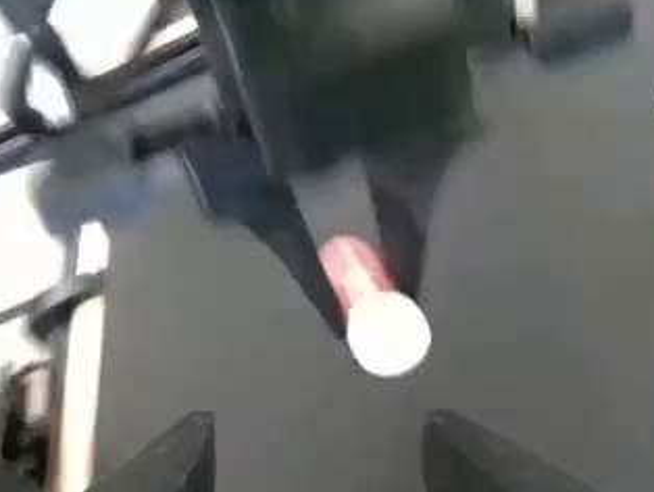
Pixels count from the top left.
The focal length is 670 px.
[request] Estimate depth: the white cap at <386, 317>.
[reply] Its depth is about 24 cm.
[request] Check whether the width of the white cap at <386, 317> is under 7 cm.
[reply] yes
